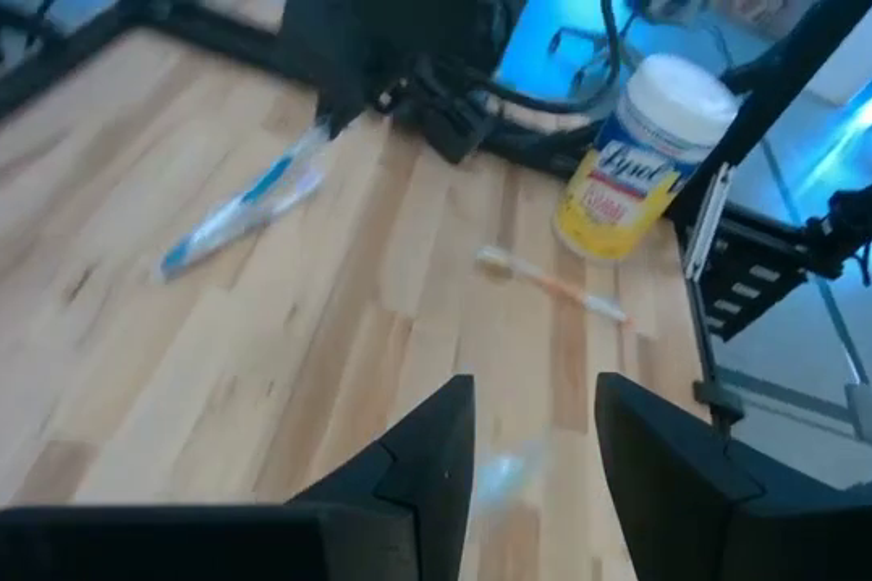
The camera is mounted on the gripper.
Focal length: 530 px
What does the Lysol wipes canister measure across? Tell me briefly.
roughly 0.099 m
length the Lysol wipes canister please
Tell me briefly.
0.227 m, roughly.
What's the distance from my viewpoint to the Lysol wipes canister? Tell me briefly.
Maybe 0.481 m.
